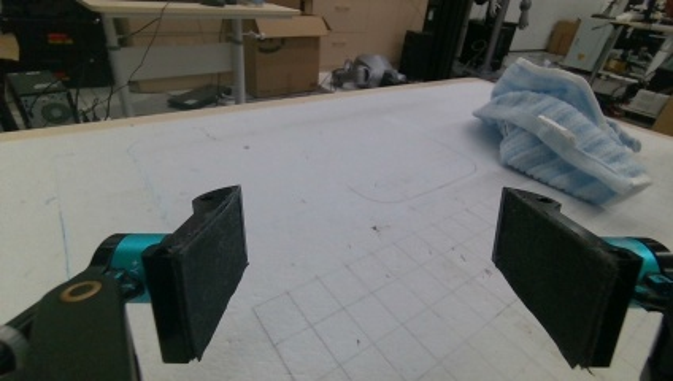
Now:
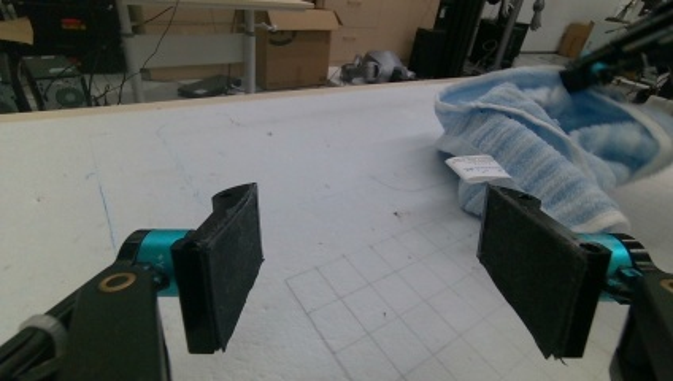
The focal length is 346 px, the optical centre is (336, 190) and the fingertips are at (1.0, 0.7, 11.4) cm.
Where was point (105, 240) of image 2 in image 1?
[59, 272]
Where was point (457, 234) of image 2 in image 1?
[439, 247]
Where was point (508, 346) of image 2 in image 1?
[491, 372]
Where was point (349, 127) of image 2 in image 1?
[331, 137]
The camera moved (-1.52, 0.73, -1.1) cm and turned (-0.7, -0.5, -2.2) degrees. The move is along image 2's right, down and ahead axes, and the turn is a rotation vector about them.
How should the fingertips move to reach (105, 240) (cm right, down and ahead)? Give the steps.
Same point in image 1: (59, 272)
Lens distortion: small
Corrected for the turn = (59, 272) rotated by (0.7, 0.5, 2.2) degrees = (62, 256)
Parallax in x = 62 − 105 = -43 px
Pixels from centre = 62 − 336 = -274 px
Depth = (focal length × move right − pixels from centre × move ahead) ÷ parallax = (346 × (-1.52) − (-274) × (-1.1)) ÷ (-43) = (-525.92 − 301.4) ÷ (-43) = -827.32 ÷ (-43) = 19.2 cm
Right of the camera ≈ -13.0 cm
Down from the camera ≈ 2.8 cm
Offset = (right, down, depth) − fingertips = (-13.0, 2.8, 19.2) − (1.0, 0.7, 11.4) = (-14.0, 2.1, 7.8) cm
Would the fingertips close on that exact spot? no
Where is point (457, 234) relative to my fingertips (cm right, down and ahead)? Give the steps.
Same point in image 1: (439, 247)
Lens distortion: small
Corrected for the turn = (439, 247) rotated by (0.7, 0.5, 2.2) degrees = (440, 247)
Parallax in x = 440 − 457 = -17 px
Pixels from centre = 440 − 336 = 104 px
Depth = (focal length × move right − pixels from centre × move ahead) ÷ parallax = (346 × (-1.52) − 104 × (-1.1)) ÷ (-17) = (-525.92 − (-114.4)) ÷ (-17) = -411.52 ÷ (-17) = 24.2 cm
Right of the camera = (x − centre x) × depth ÷ focal length = (457 − 336) × 24.2 ÷ 346 = 8.5 cm
Down from the camera = (y − centre y) × depth ÷ focal length = (234 − 190) × 24.2 ÷ 346 = 3.1 cm
Offset = (right, down, depth) − fingertips = (8.5, 3.1, 24.2) − (1.0, 0.7, 11.4) = (7.5, 2.4, 12.8) cm
Would the fingertips close on that exact spot? no
